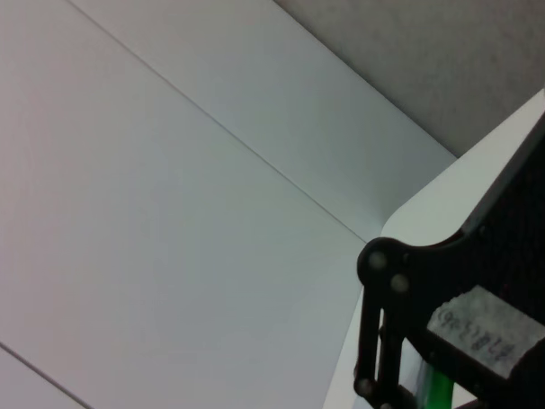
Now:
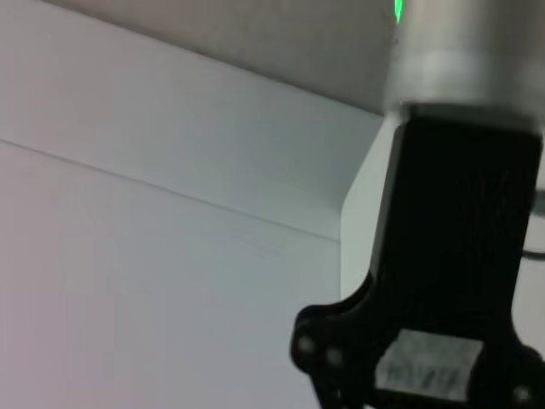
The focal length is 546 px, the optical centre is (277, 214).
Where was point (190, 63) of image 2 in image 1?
[294, 34]
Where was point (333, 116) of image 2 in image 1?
[407, 135]
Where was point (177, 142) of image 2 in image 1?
[259, 99]
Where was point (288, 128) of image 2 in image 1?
[362, 129]
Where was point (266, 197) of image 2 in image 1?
[321, 182]
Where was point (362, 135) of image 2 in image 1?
[428, 163]
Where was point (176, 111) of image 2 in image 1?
[267, 72]
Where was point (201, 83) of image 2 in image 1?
[298, 55]
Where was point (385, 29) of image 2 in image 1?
[491, 71]
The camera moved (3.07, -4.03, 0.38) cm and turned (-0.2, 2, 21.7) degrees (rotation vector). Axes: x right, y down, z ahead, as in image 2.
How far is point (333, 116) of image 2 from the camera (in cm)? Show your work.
Same point in image 1: (407, 135)
Lens distortion: small
Without the rotation = (407, 135) rotated by (0.2, -2, -21.7) degrees = (349, 95)
Shift in y = 95 - 116 = -21 px
Pixels from centre = 95 - 214 = -119 px
Depth = (focal length * move down - pixels from centre * move ahead) / shift = (546 * (-4.03) - (-119) * 0.38) / (-21) = (-2200.38 - (-45.22)) / (-21) = -2155.16 / (-21) = 102.6 cm
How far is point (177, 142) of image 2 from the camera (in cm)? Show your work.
Same point in image 1: (259, 99)
Lens distortion: small
Without the rotation = (259, 99) rotated by (0.2, -2, -21.7) degrees = (199, 115)
Shift in y = 115 - 142 = -27 px
Pixels from centre = 115 - 214 = -99 px
Depth = (focal length * move down - pixels from centre * move ahead) / shift = (546 * (-4.03) - (-99) * 0.38) / (-27) = (-2200.38 - (-37.62)) / (-27) = -2162.76 / (-27) = 80.1 cm
